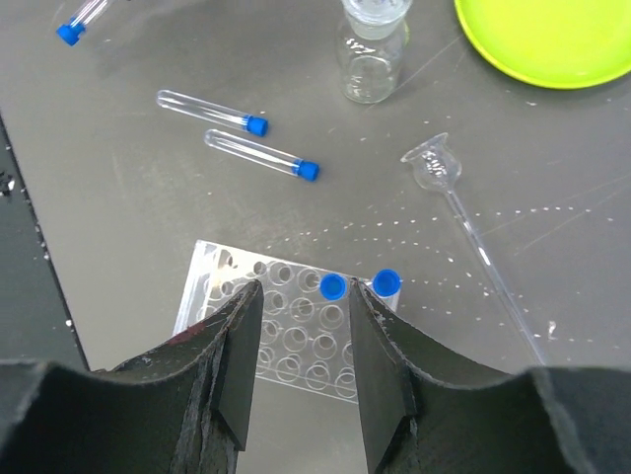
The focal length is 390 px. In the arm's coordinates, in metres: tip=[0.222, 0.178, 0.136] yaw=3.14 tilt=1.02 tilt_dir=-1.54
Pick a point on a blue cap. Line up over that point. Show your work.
Blue cap: pixel (333, 283)
Where the gripper would land: (316, 294)
Offset right in the picture ≈ 0.012 m
Offset up in the picture ≈ 0.005 m
Picture right, in the arm's axes = (cos(yaw), sin(yaw)) = (cos(3.14), sin(3.14)) = (-1.000, 0.002)
Picture up, in the arm's axes = (-sin(yaw), cos(yaw)) = (-0.002, -1.000)
Move = offset right × picture right + offset up × picture up = 0.012 × (-1.000, 0.002) + 0.005 × (-0.002, -1.000) = (-0.012, -0.005) m
New position = tip + move = (0.222, 0.178) + (-0.012, -0.005) = (0.210, 0.173) m
Distance to move = √((-0.012)² + (-0.005)²) = 0.013 m
Already lined up (within 0.02 m)? 0.013 < 0.02, so yes
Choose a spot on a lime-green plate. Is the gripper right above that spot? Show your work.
Lime-green plate: pixel (548, 43)
Where the gripper would land: (316, 294)
Offset right in the picture ≈ 0.169 m
Offset up in the picture ≈ 0.180 m
Picture right, in the arm's axes = (cos(yaw), sin(yaw)) = (cos(3.14), sin(3.14)) = (-1.000, 0.002)
Picture up, in the arm's axes = (-sin(yaw), cos(yaw)) = (-0.002, -1.000)
Move = offset right × picture right + offset up × picture up = 0.169 × (-1.000, 0.002) + 0.180 × (-0.002, -1.000) = (-0.169, -0.180) m
New position = tip + move = (0.222, 0.178) + (-0.169, -0.180) = (0.053, -0.002) m
Distance to move = √((-0.169)² + (-0.180)²) = 0.247 m
Lined up (within 0.02 m)? 0.247 ≥ 0.02, so no
